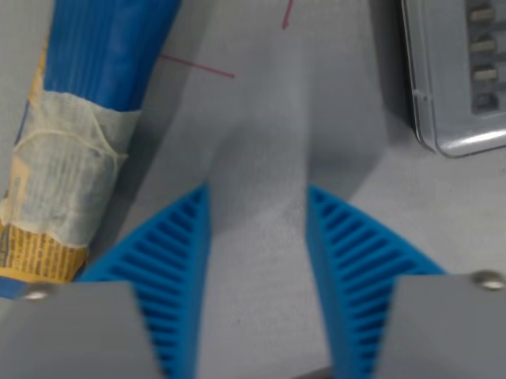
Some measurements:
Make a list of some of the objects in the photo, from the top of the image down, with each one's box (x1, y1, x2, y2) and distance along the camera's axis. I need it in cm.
blue and yellow package: [0, 0, 180, 298]; 15.1 cm
clear plastic case: [402, 0, 506, 157]; 15.9 cm

